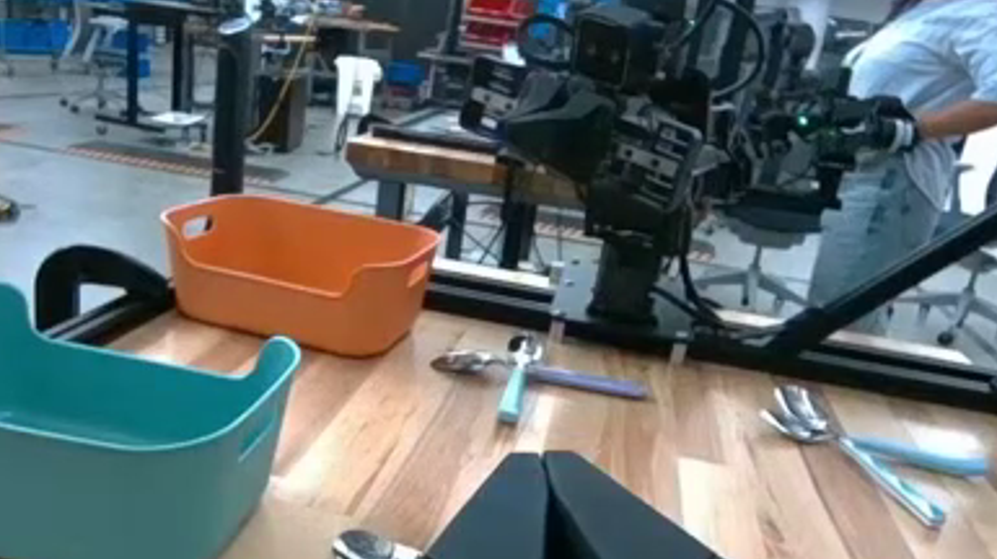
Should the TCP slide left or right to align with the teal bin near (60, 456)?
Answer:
left
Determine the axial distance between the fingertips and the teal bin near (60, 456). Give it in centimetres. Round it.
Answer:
approximately 20 centimetres
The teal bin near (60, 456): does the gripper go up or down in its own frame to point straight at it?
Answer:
down
